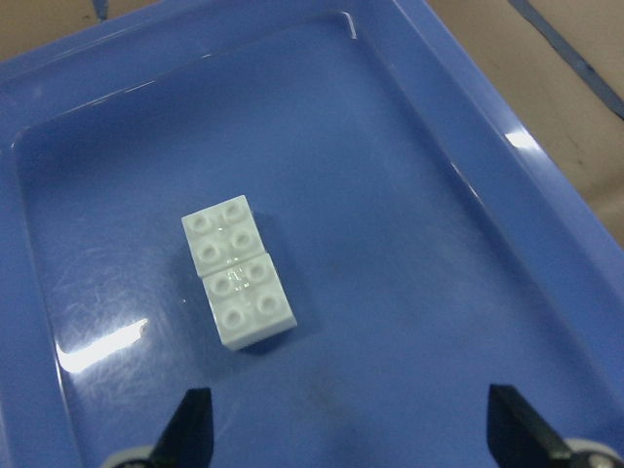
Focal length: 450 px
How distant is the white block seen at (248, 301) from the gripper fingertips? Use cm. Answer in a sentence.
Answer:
I'd put it at 6.1 centimetres.
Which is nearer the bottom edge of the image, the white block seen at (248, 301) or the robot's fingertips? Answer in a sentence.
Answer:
The robot's fingertips are nearer the bottom of the image than the white block seen at (248, 301).
